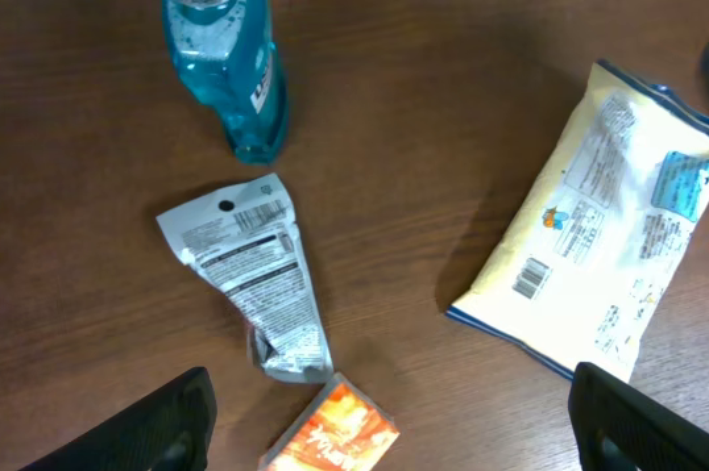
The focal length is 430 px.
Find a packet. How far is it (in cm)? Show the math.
Pixel: (571, 283)
Endpoints: (532, 356), (672, 92)
Apparent span = √((672 - 532)² + (356 - 92)²) = 299 px
Actual span ≈ 21.6 cm
Distance from the camera = focal length · actual span / apparent span = 430 · 21.6 / 299 = 31.1 cm
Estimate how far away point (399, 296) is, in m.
0.299
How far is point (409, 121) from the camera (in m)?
0.313
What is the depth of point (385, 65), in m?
0.314
